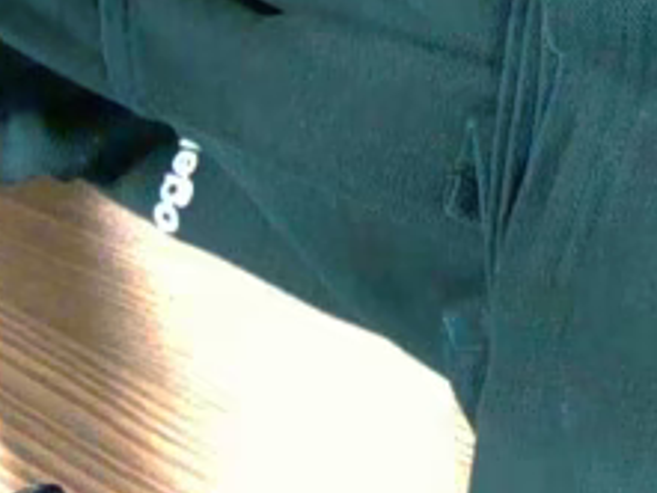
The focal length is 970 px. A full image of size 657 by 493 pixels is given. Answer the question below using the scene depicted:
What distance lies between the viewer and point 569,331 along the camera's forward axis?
225 mm

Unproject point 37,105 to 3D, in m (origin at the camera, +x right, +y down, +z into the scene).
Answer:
(-0.083, -0.042, 0.310)

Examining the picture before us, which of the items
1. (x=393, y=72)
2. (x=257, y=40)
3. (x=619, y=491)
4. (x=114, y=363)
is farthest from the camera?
(x=114, y=363)

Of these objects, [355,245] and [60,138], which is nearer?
[355,245]

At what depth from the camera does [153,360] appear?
334mm

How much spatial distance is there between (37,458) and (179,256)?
107 millimetres

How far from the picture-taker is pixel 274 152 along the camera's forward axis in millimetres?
264

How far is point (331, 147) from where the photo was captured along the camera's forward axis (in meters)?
0.254

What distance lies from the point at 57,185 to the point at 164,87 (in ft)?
0.272

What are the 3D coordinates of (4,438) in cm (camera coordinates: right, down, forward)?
(-11.2, 6.8, 38.8)

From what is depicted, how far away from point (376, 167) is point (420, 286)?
0.032 m

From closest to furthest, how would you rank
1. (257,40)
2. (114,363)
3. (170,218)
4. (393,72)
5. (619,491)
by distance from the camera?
(619,491)
(393,72)
(257,40)
(170,218)
(114,363)

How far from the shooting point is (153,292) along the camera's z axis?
32.9 cm

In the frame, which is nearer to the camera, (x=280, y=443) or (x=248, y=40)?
(x=248, y=40)

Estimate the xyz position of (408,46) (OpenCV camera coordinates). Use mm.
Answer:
(20, -50, 243)

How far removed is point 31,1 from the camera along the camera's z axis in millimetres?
296

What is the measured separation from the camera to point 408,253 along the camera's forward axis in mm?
250

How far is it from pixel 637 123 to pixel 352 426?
0.127 meters

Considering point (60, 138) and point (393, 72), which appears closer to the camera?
point (393, 72)

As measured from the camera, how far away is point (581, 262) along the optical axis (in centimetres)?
22.2

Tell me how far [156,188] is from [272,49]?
6.4cm

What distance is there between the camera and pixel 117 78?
0.949ft

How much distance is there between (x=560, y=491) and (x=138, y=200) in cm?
15.4
